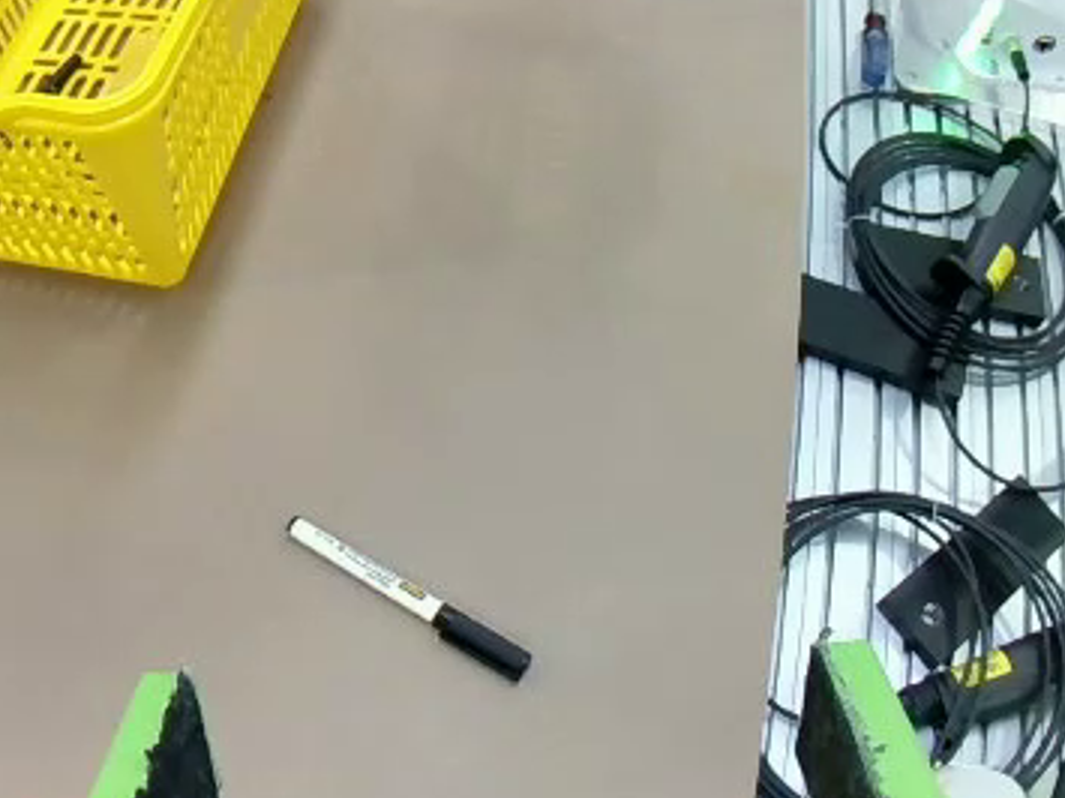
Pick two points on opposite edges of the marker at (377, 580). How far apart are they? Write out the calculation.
Actual span ~ 13.5 cm
Opposite edges: (290, 528), (524, 668)
Span in the image = sqrt((524 - 290)**2 + (668 - 528)**2) = 273 px
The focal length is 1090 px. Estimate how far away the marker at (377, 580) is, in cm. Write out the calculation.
Depth = focal length * actual span / span in the image = 1090 * 13.5 / 273 = 53.9 cm
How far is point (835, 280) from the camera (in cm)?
80.1
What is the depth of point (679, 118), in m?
0.685
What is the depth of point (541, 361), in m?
0.590
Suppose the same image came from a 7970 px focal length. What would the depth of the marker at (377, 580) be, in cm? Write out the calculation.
Depth = focal length * actual span / span in the image = 7970 * 13.5 / 273 = 394.1 cm
